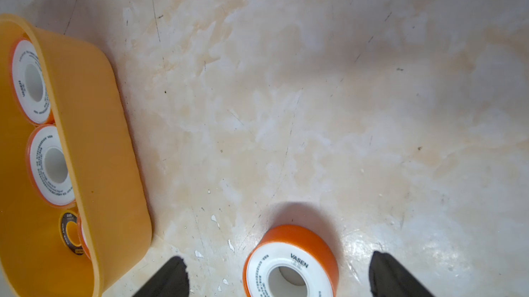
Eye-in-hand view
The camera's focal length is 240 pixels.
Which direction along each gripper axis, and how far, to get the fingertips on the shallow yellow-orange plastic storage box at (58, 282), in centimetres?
In the end effector's own frame, reaching the shallow yellow-orange plastic storage box at (58, 282) takes a move of 23.2 centimetres left, 15.5 centimetres down and 9.3 centimetres forward.
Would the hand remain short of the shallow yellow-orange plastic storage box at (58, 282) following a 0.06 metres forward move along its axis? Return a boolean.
true
